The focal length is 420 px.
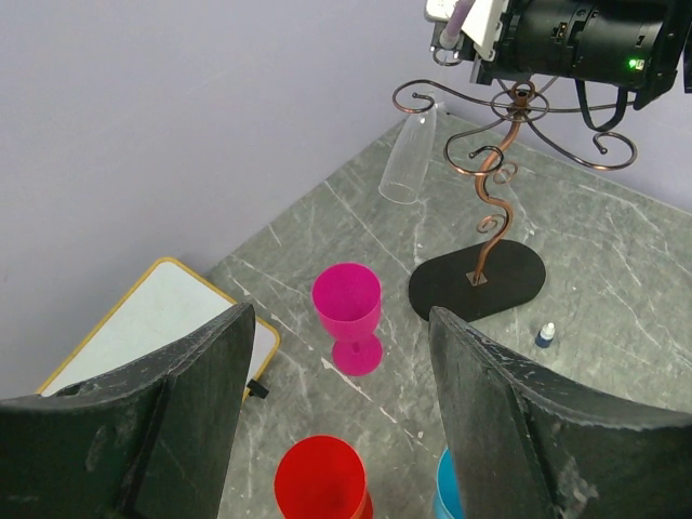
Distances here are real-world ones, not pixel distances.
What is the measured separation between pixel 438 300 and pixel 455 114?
541 mm

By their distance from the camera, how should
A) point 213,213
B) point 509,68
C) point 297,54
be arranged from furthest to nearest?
point 213,213, point 297,54, point 509,68

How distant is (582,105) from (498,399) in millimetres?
377

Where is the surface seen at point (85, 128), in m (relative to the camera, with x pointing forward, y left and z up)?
(0.491, 0.303, 0.157)

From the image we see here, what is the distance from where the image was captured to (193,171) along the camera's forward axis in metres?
0.63

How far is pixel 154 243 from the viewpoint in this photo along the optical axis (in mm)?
645

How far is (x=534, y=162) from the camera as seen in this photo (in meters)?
0.83

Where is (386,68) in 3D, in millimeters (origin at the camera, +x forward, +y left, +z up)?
(820, -81, 377)

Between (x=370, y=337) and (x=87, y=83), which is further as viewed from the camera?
(x=370, y=337)

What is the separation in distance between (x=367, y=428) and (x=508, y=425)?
1.697 feet

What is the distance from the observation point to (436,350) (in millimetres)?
141

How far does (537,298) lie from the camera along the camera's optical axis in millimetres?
650

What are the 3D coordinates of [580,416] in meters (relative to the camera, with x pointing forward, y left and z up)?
(0.062, -0.035, -0.023)

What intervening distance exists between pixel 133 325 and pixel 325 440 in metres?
0.31

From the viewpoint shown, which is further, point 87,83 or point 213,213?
point 213,213

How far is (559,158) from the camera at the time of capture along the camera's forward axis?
83.6 cm

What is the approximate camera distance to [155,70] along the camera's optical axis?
1.687ft

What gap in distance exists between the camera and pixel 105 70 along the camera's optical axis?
0.47 metres

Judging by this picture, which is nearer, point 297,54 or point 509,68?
point 509,68

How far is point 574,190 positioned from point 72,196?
2.637 feet

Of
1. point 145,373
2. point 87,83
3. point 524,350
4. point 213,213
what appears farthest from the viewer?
point 213,213

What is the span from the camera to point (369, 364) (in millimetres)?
614

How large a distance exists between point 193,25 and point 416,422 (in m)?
0.58
